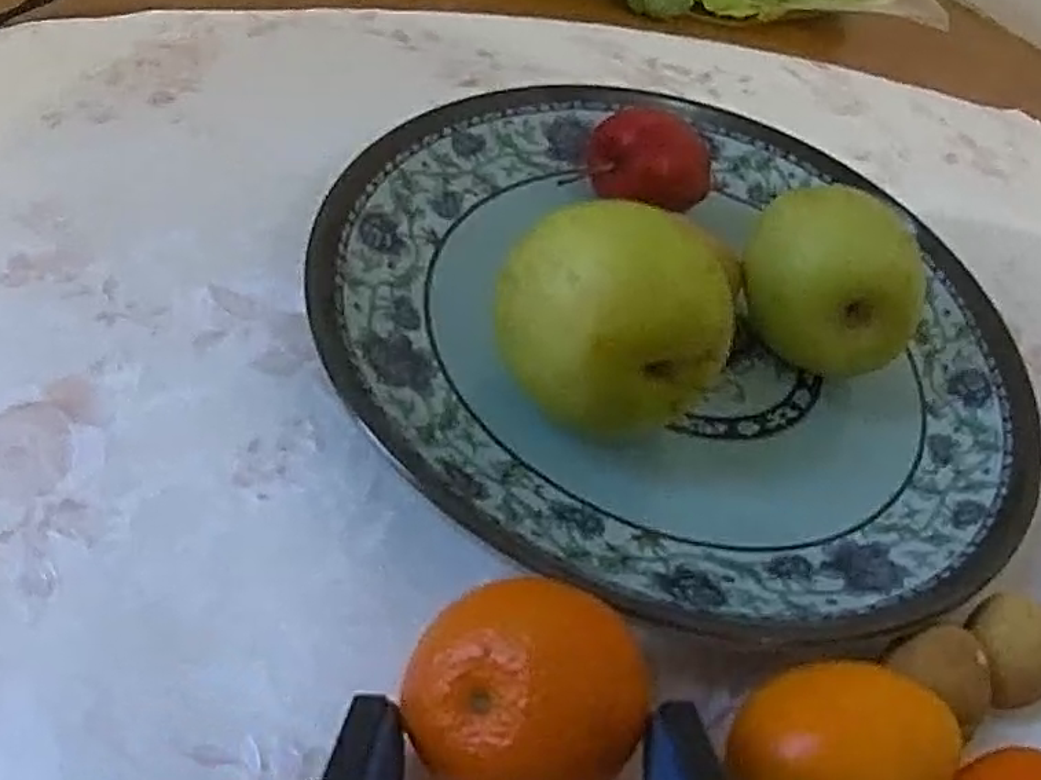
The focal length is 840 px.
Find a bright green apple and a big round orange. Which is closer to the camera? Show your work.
Bright green apple: at (615, 301), depth ~ 13.8 cm
Big round orange: at (523, 699), depth ~ 10.8 cm
Comparison: 10.8 < 13.8
Closer: big round orange
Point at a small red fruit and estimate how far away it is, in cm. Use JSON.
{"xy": [645, 153], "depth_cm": 19.2}
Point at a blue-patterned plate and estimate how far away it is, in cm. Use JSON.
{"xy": [806, 506], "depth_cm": 16.7}
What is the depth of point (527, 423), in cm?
16.7
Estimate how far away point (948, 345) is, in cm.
20.0
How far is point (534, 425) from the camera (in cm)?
16.7
